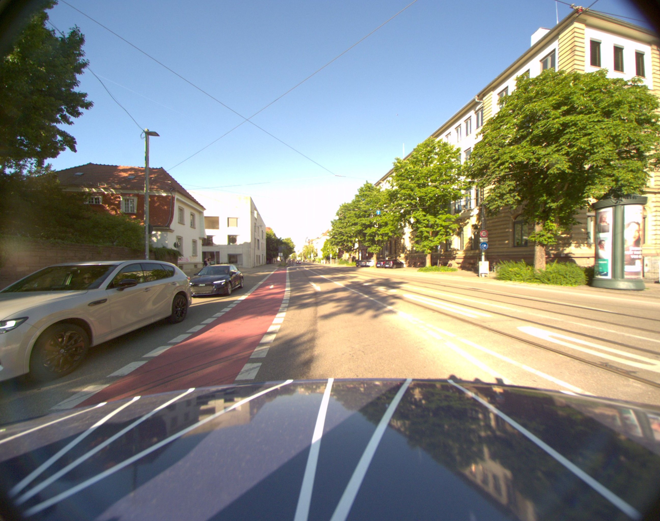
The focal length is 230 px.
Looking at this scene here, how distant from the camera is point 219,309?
26.9 ft

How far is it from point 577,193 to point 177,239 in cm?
3163

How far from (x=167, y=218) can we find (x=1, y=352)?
2213cm

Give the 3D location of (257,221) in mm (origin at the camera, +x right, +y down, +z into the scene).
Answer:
(-16835, -9599, 53147)

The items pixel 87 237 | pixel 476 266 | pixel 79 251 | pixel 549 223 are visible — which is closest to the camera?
pixel 79 251

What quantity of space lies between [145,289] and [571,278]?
18.6 meters

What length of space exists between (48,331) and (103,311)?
2.78 feet

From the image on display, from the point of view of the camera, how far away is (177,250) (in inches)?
924

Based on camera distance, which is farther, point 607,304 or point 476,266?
point 476,266

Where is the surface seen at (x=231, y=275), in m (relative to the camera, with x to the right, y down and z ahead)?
(-4.80, 0.59, 11.19)

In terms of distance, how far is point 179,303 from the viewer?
244 inches

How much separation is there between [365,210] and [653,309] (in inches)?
1283

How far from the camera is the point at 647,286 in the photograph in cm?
1273

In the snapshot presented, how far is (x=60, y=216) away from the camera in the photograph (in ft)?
38.2

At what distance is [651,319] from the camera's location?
6.17m

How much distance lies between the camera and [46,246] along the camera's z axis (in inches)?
377

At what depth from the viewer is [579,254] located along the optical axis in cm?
1710

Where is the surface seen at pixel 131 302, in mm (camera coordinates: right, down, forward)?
(-3916, 774, 4545)

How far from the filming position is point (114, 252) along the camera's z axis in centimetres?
1341

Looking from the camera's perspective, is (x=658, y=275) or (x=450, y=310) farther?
(x=658, y=275)

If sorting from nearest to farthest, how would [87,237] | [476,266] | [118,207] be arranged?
[87,237]
[118,207]
[476,266]

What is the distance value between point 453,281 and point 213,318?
16.0m
